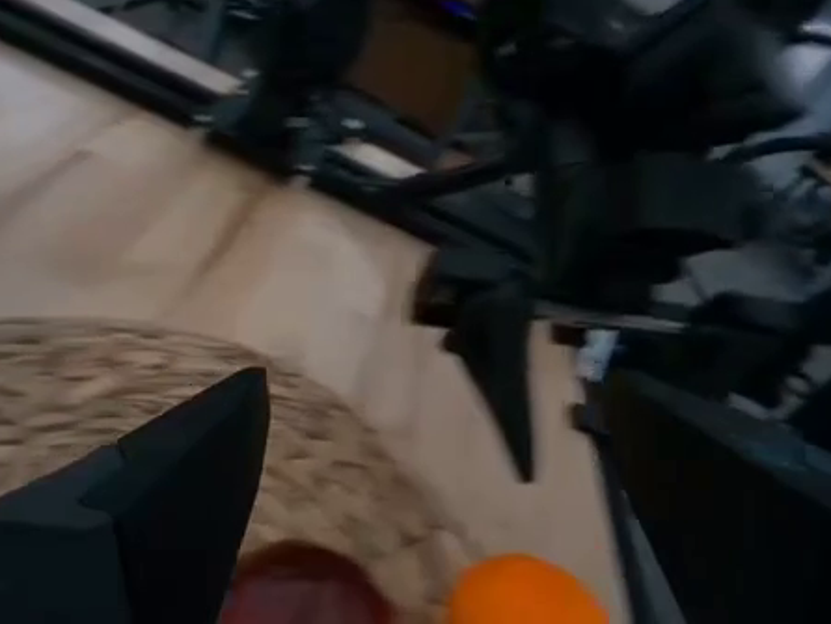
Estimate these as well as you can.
1. how far is the hand from the orange seen at (517, 589) at the finger tips
Around 17.9 centimeters.
